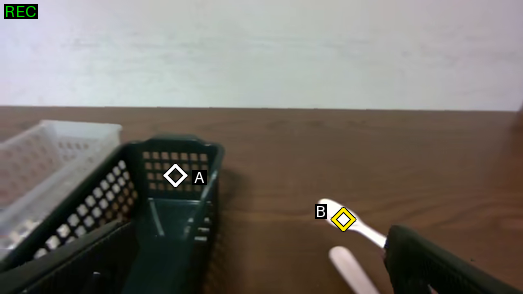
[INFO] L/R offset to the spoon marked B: right: 10.0 cm
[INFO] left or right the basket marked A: left
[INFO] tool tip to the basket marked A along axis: 21.7 cm
